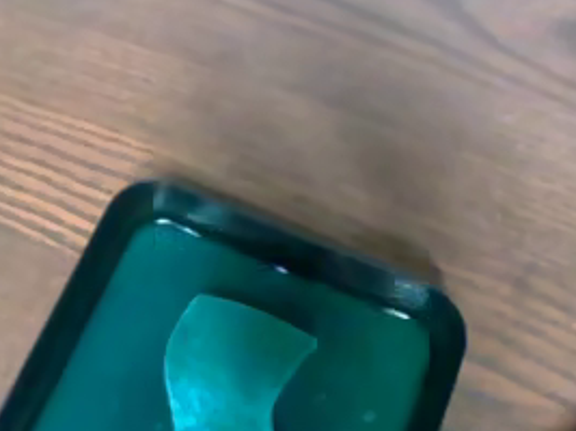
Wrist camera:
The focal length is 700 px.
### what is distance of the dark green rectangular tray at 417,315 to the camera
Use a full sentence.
The camera sees the dark green rectangular tray at 417,315 at a depth of 0.372 m.

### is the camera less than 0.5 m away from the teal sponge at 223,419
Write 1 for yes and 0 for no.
1

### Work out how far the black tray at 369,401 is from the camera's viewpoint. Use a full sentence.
The camera sees the black tray at 369,401 at a depth of 0.360 m.

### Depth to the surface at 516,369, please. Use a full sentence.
Measured from the camera, the surface at 516,369 is 0.376 m away.

